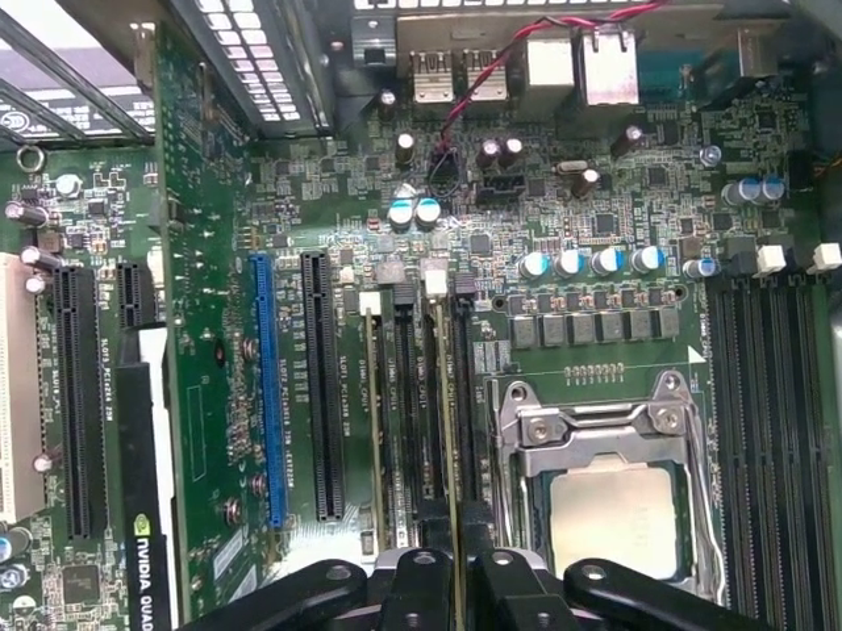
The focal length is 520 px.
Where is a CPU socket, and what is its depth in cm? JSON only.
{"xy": [608, 490], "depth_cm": 17.9}
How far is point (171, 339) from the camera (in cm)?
11.1
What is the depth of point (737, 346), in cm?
18.6
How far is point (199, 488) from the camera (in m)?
0.118
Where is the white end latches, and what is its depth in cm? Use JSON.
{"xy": [434, 279], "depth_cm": 16.6}
